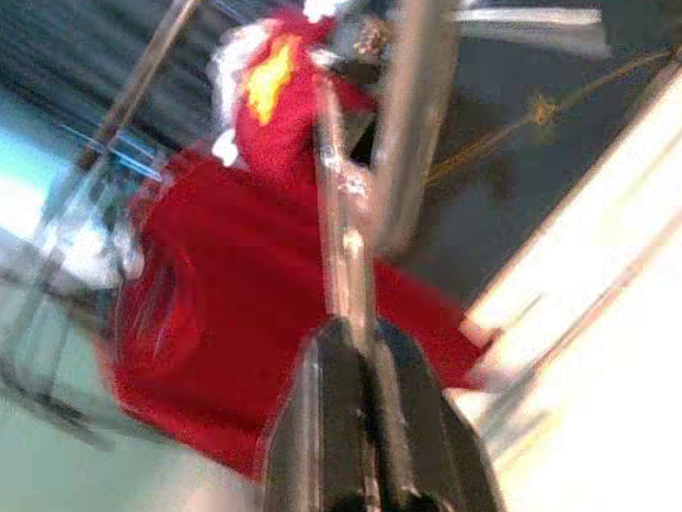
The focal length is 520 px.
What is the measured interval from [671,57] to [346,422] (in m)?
1.345

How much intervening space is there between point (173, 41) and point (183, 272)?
29.5 centimetres

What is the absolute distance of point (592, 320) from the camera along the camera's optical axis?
1.000 metres

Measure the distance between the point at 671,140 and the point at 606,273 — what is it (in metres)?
0.293

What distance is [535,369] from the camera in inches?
41.11

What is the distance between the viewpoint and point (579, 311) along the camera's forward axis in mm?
1029

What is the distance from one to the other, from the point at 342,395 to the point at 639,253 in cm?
106.5

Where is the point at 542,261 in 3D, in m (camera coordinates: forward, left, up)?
(1.158, -0.444, -0.011)

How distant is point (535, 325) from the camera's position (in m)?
1.098

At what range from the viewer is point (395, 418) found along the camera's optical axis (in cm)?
7.4

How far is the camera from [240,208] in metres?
0.744

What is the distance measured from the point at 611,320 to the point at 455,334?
30.7cm

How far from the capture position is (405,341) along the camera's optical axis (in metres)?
0.092

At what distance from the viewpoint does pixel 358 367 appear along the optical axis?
82 mm

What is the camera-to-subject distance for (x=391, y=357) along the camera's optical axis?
0.279ft

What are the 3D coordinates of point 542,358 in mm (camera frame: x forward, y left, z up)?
(1041, -401, -204)

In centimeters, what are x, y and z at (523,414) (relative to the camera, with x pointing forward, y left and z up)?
(102.6, -35.8, -31.1)
